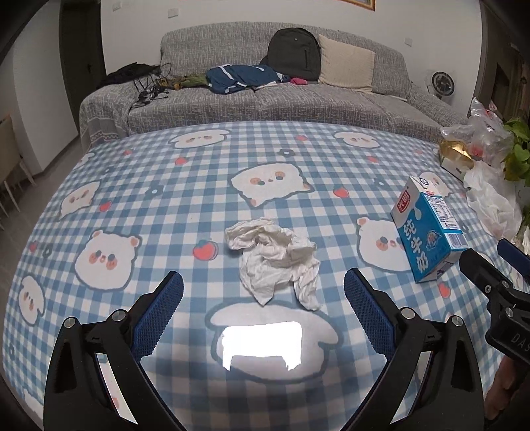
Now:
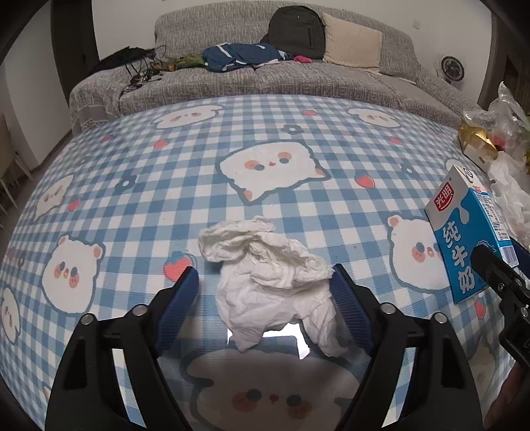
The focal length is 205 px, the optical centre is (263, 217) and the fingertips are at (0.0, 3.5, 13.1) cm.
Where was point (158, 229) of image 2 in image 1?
[187, 225]
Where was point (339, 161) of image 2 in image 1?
[322, 178]
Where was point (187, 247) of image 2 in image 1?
[210, 237]
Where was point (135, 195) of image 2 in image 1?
[164, 200]
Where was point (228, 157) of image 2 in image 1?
[237, 174]
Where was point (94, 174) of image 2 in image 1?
[121, 182]
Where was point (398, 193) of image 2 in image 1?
[369, 201]
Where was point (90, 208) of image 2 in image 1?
[123, 209]
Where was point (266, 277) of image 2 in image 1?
[271, 254]
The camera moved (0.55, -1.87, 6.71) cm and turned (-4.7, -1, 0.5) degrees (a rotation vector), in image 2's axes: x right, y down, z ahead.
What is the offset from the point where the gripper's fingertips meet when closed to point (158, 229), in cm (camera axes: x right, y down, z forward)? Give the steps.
Same point in image 1: (187, 225)
Lens distortion: too large to triangulate
Depth ≈ 15.3 cm
Right of the camera ≈ -8.7 cm
Down from the camera ≈ 1.0 cm
From the fingertips = (right, down, depth) − fingertips = (-8.7, 1.0, 15.3) − (0.0, 3.5, 13.1) = (-8.7, -2.5, 2.2) cm
If I closed now, would that point be between the fingertips? no
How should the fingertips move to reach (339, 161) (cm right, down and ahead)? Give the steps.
Same point in image 1: (322, 178)
Lens distortion: too large to triangulate
Depth ≈ 21.0 cm
Right of the camera ≈ 8.5 cm
Down from the camera ≈ -6.3 cm
From the fingertips = (right, down, depth) − fingertips = (8.5, -6.3, 21.0) − (0.0, 3.5, 13.1) = (8.5, -9.8, 7.9) cm
If I closed now, would that point be between the fingertips? no
